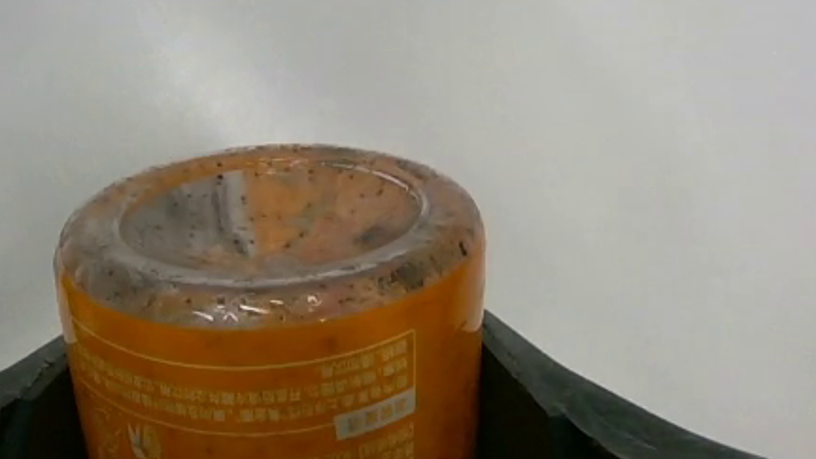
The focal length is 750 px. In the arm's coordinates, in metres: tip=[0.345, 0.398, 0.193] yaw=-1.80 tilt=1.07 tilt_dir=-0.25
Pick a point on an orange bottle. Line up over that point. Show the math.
Orange bottle: at (271, 306)
Spot straight below the gripper: (293, 319)
Error right in the image ≈ -0.003 m
Error up in the image ≈ -0.003 m
Image right, in the arm's axes = (cos(yaw), sin(yaw)) = (cos(-1.80), sin(-1.80)) = (-0.227, -0.974)
Image up, in the arm's axes = (-sin(yaw), cos(yaw)) = (0.974, -0.227)
Move = error right × image right + error up × image up = -0.003 × (-0.227, -0.974) + (-0.003) × (0.974, -0.227) = (-0.002, 0.004) m
Target = tip + move = (0.345, 0.398) + (-0.002, 0.004) = (0.343, 0.402) m
Length of the move = √((-0.002)² + 0.004²) = 0.004 m
Already lined up (within 0.02 m)? 0.004 < 0.02, so yes
